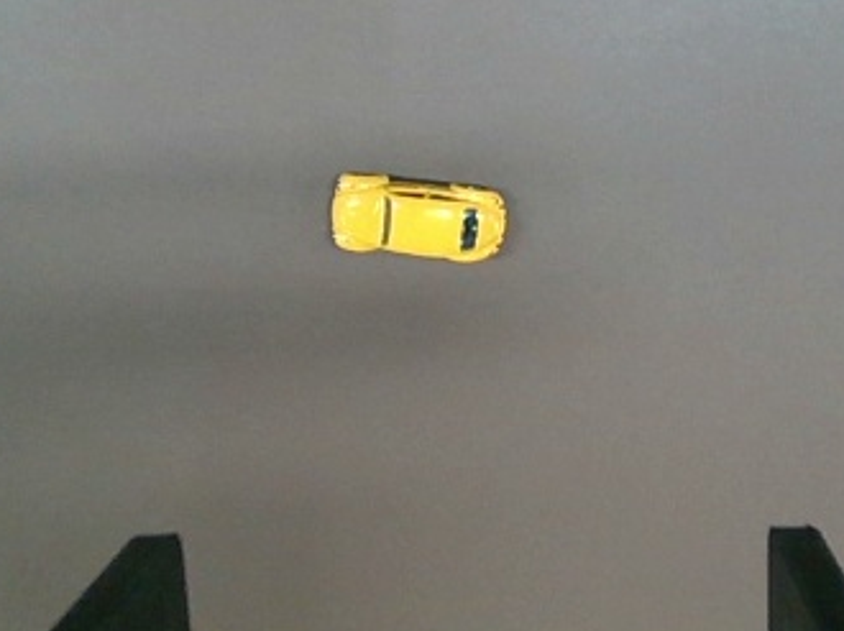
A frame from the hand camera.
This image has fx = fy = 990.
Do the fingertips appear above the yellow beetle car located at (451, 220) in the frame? no
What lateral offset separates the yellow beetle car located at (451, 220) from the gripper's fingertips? left by 0.041 m
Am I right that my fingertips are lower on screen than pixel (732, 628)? no
